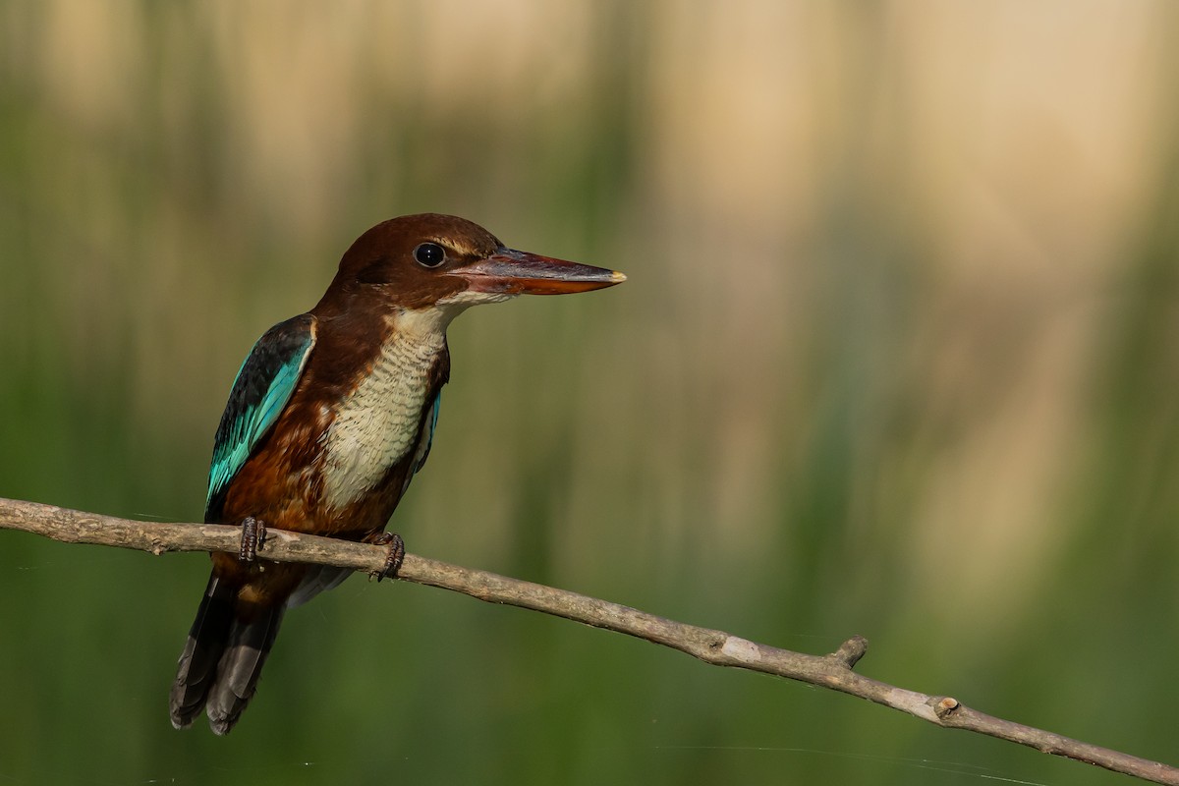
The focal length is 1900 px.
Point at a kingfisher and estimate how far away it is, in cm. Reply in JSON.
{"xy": [338, 429], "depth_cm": 64.9}
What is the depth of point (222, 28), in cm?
81.5
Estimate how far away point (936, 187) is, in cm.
88.8
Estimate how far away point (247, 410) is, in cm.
66.7
